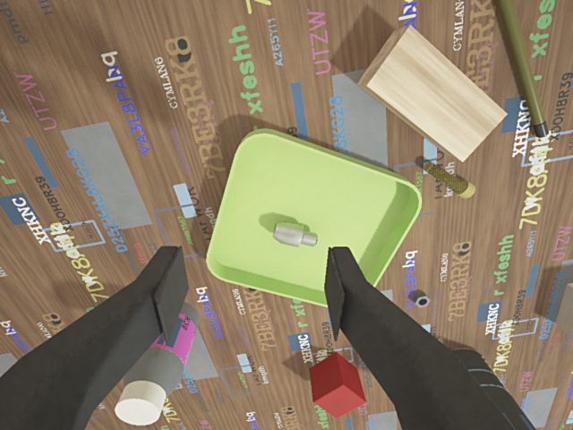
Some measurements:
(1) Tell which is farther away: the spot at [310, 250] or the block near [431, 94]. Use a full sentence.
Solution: Seen from the camera, of the spot at [310, 250] and the block near [431, 94] the further one is the spot at [310, 250].
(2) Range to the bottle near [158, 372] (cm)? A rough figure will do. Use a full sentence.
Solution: The depth of the bottle near [158, 372] is 22 centimeters.
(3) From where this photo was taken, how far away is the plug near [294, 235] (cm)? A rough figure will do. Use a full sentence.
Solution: Looking through the camera, the plug near [294, 235] is about 23 centimeters away.
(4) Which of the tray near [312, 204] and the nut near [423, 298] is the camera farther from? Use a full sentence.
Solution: Comparing the nut near [423, 298] and the tray near [312, 204], the more distant object is the nut.
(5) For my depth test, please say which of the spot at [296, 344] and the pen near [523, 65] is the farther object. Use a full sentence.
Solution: In this photo, of the spot at [296, 344] and the pen near [523, 65], the more distant one is the spot at [296, 344].
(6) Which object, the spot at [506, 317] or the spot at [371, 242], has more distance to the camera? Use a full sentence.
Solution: Between the spot at [371, 242] and the spot at [506, 317], the one that lies farther from the camera is the spot at [506, 317].
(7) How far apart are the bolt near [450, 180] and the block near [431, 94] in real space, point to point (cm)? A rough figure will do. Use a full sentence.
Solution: The bolt near [450, 180] and the block near [431, 94] are 7 centimeters apart.
